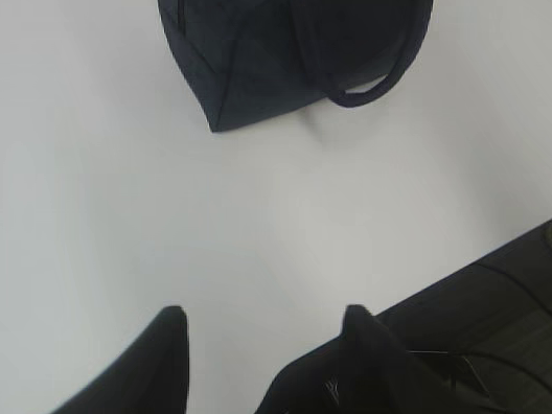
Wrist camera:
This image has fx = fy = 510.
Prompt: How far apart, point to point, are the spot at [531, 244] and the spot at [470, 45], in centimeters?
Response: 21.8 centimeters.

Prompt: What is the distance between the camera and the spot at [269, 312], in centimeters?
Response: 45.5 centimeters.

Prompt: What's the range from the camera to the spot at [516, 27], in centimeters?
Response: 58.1 centimeters.

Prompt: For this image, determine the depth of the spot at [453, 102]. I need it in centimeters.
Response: 54.2 centimeters.

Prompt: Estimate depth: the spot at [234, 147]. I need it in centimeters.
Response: 49.3 centimeters.

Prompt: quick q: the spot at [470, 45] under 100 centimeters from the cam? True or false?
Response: True.

